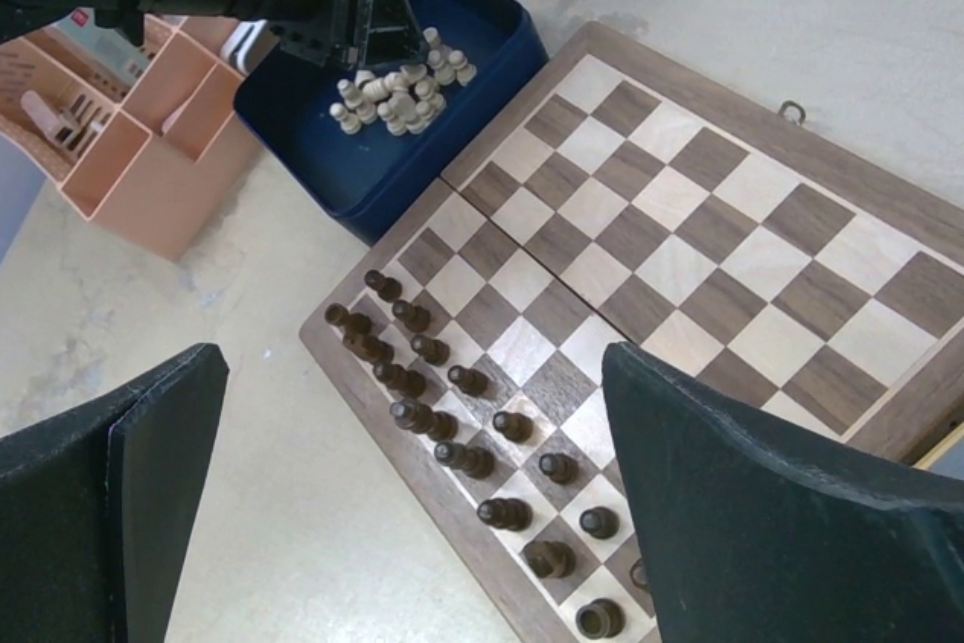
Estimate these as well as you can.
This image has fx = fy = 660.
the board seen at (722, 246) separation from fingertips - 252 mm.
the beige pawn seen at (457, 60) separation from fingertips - 368 mm.
